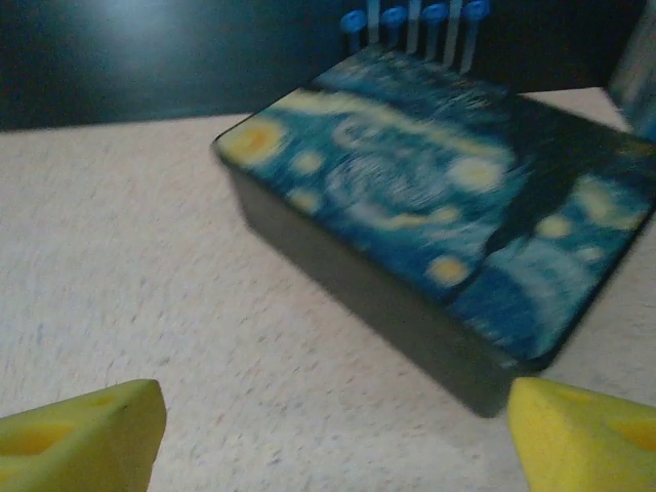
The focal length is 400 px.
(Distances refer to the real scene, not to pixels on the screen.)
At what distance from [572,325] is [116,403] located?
0.177 metres

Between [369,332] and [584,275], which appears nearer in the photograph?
[584,275]

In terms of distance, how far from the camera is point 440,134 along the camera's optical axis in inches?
10.21

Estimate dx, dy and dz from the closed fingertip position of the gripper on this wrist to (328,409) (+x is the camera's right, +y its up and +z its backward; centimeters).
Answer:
(-0.2, -6.3, -15.2)

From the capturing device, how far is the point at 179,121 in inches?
17.59

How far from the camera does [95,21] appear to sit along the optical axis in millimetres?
373

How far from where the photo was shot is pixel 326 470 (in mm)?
224

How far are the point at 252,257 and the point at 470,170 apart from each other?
0.176m

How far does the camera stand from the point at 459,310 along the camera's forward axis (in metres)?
0.185

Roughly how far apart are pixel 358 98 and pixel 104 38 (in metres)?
0.275

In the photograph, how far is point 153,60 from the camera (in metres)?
0.403

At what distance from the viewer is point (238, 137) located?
27.4cm

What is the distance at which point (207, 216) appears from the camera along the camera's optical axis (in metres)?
0.354

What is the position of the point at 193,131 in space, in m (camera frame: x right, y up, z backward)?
(-0.148, 0.129, -0.434)

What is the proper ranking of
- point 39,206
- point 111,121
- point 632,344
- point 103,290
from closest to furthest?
point 632,344 → point 103,290 → point 39,206 → point 111,121

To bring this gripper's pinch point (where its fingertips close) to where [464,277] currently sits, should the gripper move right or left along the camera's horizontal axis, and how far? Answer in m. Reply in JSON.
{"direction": "right", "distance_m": 0.064}

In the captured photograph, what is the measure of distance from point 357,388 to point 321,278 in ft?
0.253

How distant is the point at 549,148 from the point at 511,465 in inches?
7.30

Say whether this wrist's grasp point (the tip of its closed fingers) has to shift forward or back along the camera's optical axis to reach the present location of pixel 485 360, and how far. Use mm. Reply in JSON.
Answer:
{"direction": "forward", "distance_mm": 90}

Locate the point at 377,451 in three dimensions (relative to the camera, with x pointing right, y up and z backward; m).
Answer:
(0.028, -0.115, -0.228)

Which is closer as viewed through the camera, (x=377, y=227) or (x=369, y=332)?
(x=377, y=227)

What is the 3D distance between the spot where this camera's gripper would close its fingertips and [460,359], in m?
0.128

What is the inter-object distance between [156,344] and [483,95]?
28.9 cm

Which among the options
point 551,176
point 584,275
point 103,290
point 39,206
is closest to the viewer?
point 584,275

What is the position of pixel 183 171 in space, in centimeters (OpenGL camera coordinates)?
(-14.3, 7.7, -39.4)

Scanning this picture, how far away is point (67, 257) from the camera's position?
1.109 feet
